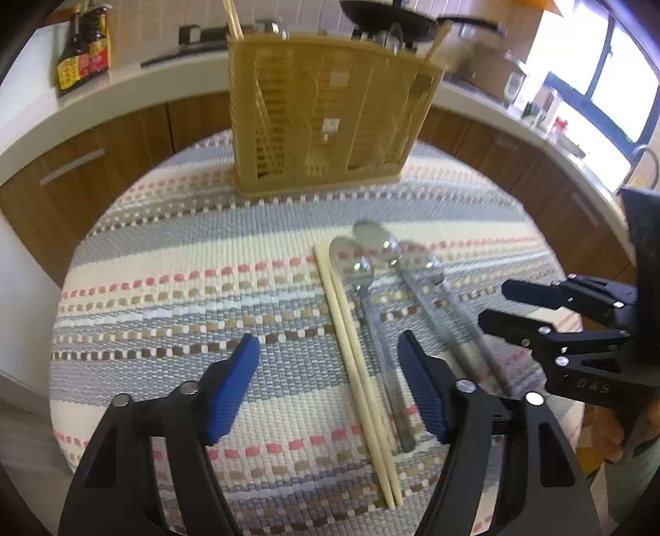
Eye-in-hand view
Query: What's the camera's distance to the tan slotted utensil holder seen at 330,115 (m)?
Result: 0.17 m
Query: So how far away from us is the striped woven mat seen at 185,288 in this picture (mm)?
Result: 164 mm
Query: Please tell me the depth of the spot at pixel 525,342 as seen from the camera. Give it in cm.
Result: 12 cm
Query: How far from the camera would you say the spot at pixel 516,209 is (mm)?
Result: 311 mm
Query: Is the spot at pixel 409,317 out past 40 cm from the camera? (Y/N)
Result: N
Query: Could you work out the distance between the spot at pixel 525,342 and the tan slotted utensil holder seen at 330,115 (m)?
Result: 0.21 m
